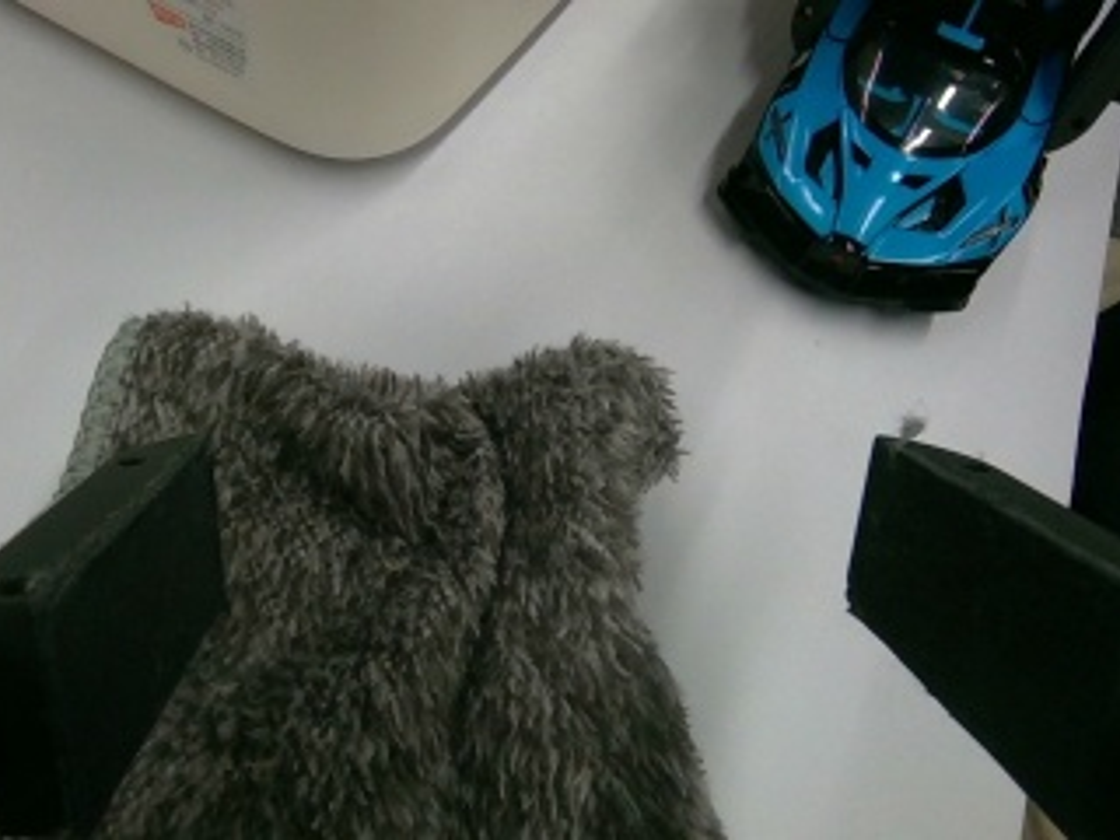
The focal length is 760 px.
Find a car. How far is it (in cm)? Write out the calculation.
Pixel: (880, 190)
Endpoints: (772, 105), (1041, 170)
Apparent size = √((1041 − 772)² + (170 − 105)²) = 277 px
True size ≈ 6.6 cm
Distance = focal length × true size / apparent size = 760 × 6.6 / 277 = 18.1 cm
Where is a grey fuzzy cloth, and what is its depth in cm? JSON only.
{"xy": [425, 691], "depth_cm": 10.9}
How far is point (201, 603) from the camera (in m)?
0.087
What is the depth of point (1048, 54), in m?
0.193
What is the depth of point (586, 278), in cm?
19.4
